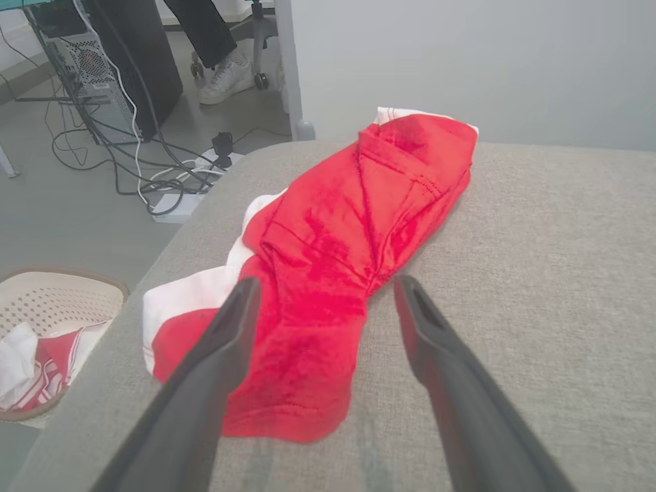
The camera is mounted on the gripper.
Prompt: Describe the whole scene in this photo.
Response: A crumpled piece of fabric lies on a grey surface, with two dark gripper fingers reaching in from the bottom edge. To the left, a basket holding more cloth sits lower down. Behind it are a computer tower, tangled cables on the floor and part of a seated person's leg.

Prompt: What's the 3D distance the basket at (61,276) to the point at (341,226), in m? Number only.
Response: 0.602

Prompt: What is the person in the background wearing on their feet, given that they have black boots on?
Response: Not black boots; a pale shoe is visible.

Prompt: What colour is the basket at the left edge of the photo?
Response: Cream or beige

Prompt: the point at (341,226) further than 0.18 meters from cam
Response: Yes.

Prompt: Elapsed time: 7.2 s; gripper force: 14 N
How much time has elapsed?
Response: 7.2 s

